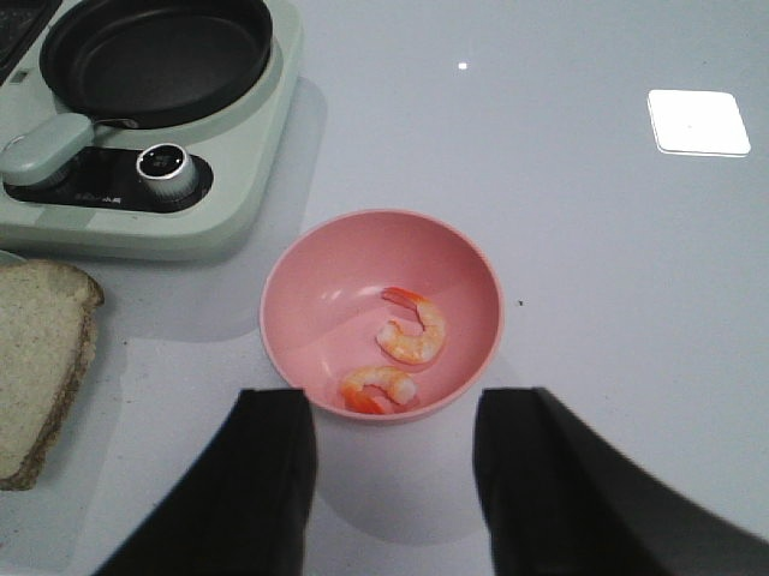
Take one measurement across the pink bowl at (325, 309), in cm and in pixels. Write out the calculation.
Real size: about 13.2 cm
Opposite edges: (261, 316), (502, 316)
Apparent size = 502 - 261 = 241 px
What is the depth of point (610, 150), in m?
0.465
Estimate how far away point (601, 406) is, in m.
0.346
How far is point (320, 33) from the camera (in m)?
0.564
